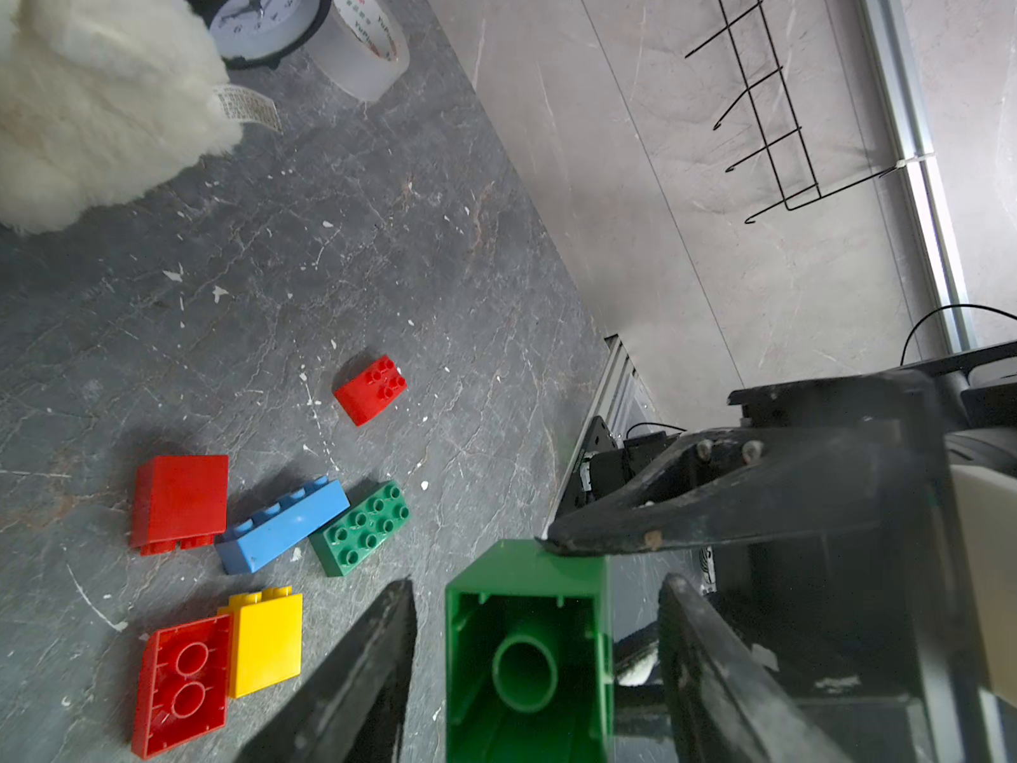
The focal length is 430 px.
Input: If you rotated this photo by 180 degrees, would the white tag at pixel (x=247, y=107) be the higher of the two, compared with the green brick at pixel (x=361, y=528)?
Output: no
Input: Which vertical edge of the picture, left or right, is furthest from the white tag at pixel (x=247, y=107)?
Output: right
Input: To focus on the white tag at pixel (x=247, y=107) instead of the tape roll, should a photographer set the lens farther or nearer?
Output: nearer
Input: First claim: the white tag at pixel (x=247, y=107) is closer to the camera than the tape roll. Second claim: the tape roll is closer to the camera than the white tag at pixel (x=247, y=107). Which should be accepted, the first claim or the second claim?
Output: the first claim
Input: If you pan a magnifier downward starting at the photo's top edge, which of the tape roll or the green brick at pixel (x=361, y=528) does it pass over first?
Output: the tape roll
